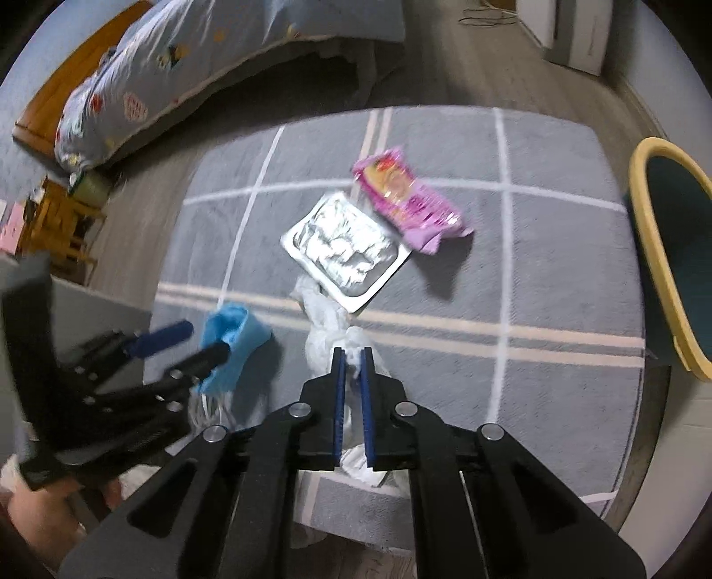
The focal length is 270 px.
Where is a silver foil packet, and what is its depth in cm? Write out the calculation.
Location: (345, 250)
Edges: (315, 279), (372, 219)
Size in pixels = √((372 − 315)² + (279 − 219)²) = 83 px
Actual size ≈ 6.6 cm
Distance = focal length × actual size ÷ size in pixels = 270 × 6.6 ÷ 83 = 21.5 cm
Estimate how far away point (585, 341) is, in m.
0.14
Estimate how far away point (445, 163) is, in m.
0.21
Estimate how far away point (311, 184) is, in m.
0.25
